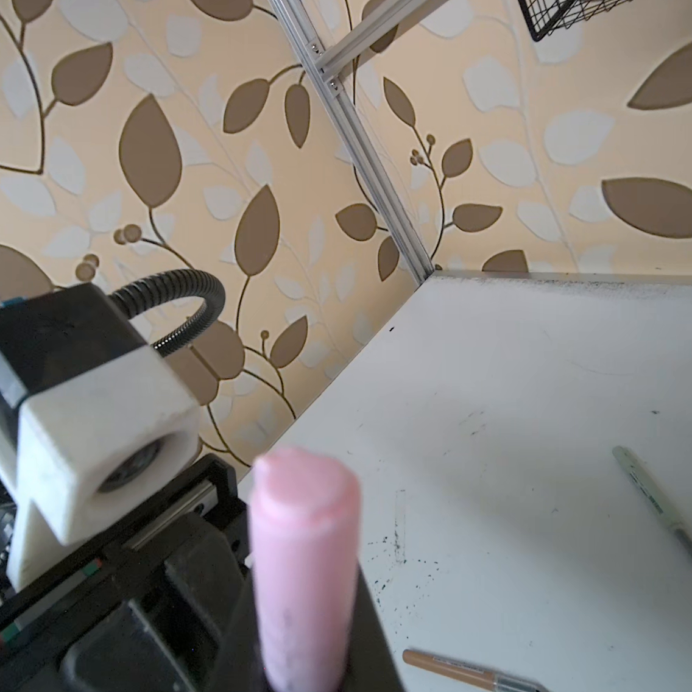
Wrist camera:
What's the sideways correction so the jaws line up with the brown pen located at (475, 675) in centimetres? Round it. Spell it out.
right by fourteen centimetres
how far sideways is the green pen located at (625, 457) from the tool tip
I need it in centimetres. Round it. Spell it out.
right by thirty centimetres
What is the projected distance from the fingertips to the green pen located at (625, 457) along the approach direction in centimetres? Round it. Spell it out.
twenty-four centimetres
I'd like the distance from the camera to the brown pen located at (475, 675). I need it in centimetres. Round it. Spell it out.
thirty-three centimetres
